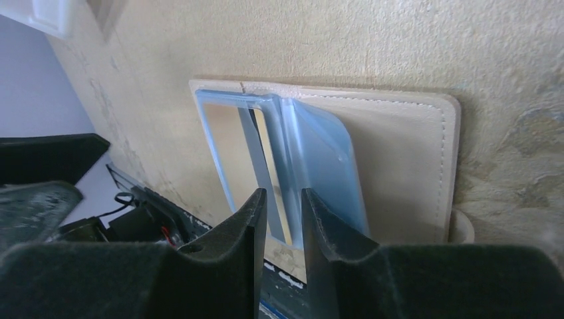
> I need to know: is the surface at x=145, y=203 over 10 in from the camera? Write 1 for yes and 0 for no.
1
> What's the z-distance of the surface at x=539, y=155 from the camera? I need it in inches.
The surface at x=539, y=155 sits 2.9 in from the camera.
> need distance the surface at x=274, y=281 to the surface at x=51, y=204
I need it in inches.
Between the surface at x=274, y=281 and the surface at x=51, y=204, the distance is 6.5 in.
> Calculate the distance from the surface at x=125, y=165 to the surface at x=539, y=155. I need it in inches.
The direct distance between the surface at x=125, y=165 and the surface at x=539, y=155 works out to 22.2 in.
